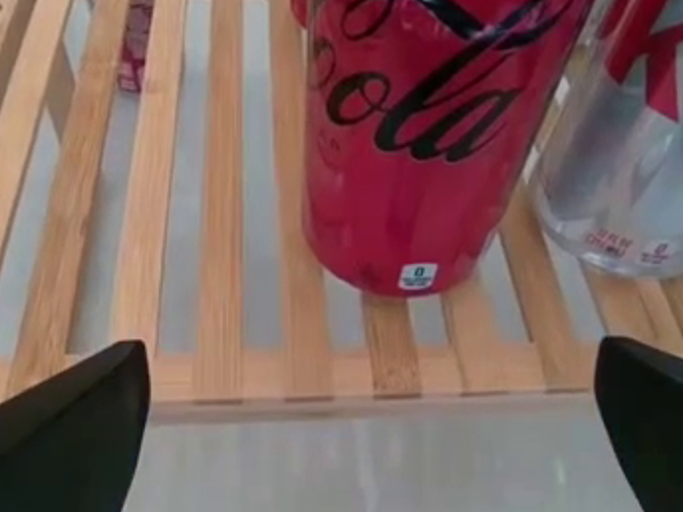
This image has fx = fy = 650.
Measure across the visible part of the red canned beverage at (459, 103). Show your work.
Physical span: about 5.8 cm
Edge pixels: (309, 100), (545, 106)
Span in pixels = sqrt((545 - 309)^2 + (106 - 100)^2) = 236 px
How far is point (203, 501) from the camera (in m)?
0.334
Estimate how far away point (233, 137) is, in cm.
25.0
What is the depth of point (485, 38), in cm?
12.9
